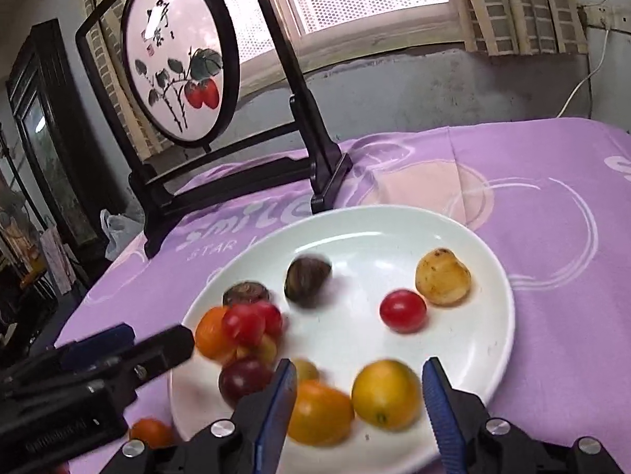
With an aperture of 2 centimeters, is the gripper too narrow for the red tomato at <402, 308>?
yes
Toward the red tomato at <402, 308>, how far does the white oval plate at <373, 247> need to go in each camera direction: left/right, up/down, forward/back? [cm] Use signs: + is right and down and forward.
[1.6, 4.8, -7.9]
